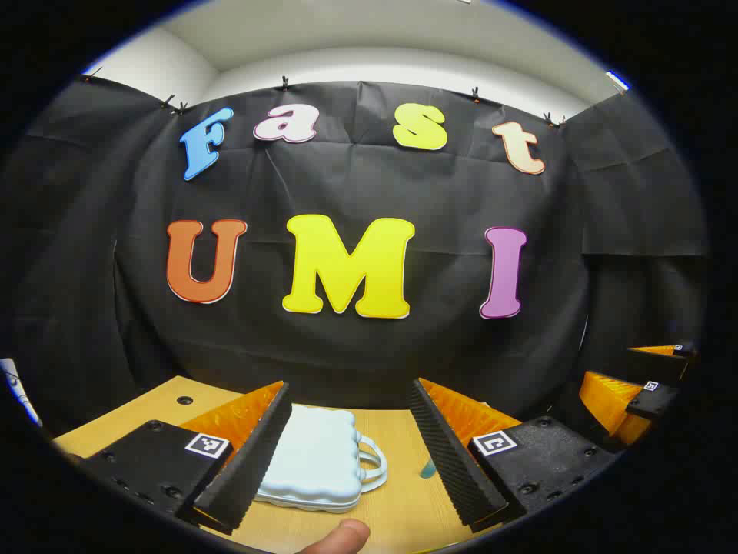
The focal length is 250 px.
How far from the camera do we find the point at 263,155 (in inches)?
25.07

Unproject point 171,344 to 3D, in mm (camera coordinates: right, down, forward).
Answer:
(-663, 258, 594)

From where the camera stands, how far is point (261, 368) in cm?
62.1

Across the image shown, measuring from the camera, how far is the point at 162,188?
0.60 metres

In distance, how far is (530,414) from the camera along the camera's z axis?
0.63 meters

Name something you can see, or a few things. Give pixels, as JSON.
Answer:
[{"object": "table", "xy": [403, 515]}]

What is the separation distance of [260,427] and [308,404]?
2.210 ft

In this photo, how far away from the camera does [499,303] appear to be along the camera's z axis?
644 millimetres

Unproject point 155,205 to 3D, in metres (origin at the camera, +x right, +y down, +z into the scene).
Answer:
(-0.761, -0.301, 0.586)

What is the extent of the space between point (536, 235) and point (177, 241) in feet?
3.85

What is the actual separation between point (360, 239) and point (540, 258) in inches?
22.89

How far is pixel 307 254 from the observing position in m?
0.63

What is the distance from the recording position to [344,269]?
0.63m

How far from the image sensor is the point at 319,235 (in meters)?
0.63

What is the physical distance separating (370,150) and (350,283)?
45.6 centimetres
